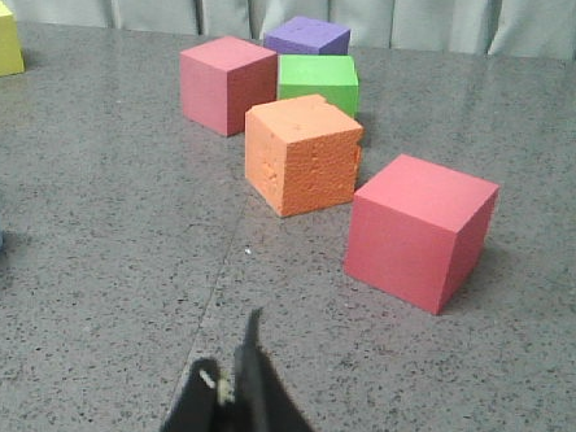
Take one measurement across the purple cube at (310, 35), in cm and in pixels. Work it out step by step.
Actual span ~ 7.8 cm
Endpoints: (265, 35), (349, 36)
Span in pixels = sqrt((349 - 265)**2 + (36 - 35)**2) = 84 px
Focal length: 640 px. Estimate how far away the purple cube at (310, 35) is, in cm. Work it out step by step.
Distance from the camera = focal length * actual span / span in pixels = 640 * 7.8 / 84 = 59.4 cm
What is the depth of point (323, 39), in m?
0.58
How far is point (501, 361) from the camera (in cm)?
34.3
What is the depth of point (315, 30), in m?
0.59
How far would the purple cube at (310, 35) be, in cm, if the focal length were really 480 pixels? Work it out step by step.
Distance from the camera = focal length * actual span / span in pixels = 480 * 7.8 / 84 = 44.6 cm
